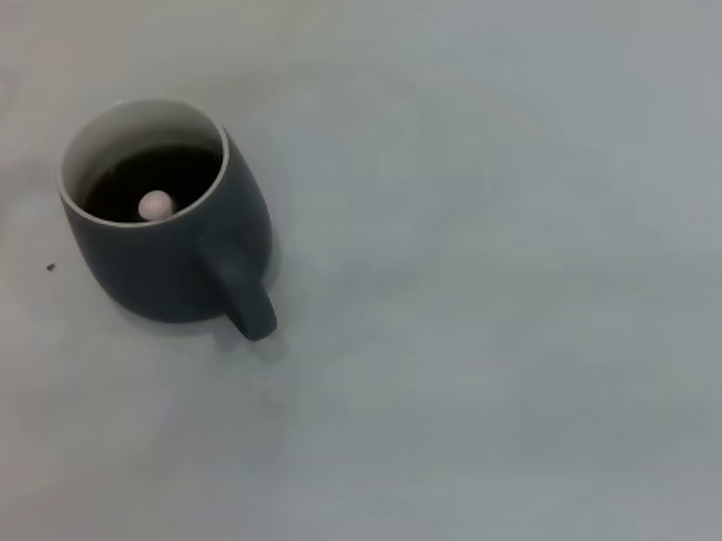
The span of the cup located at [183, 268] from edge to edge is 92mm.
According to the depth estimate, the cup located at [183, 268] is 511mm from the camera.
